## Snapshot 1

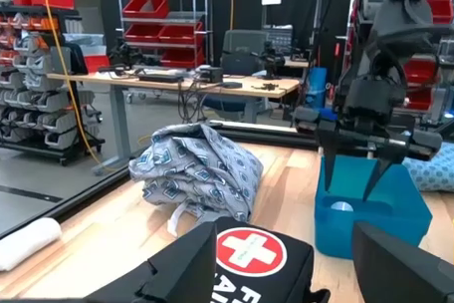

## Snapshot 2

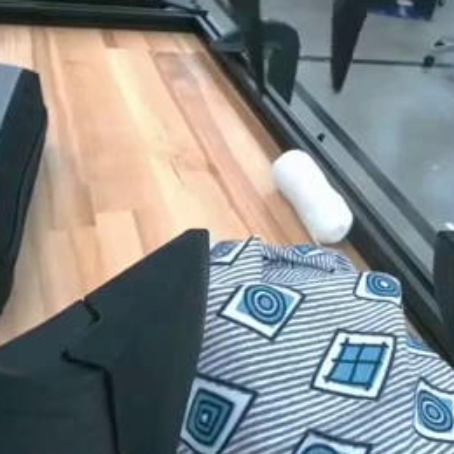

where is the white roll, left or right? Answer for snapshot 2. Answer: Right
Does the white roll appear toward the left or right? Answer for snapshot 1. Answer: Left
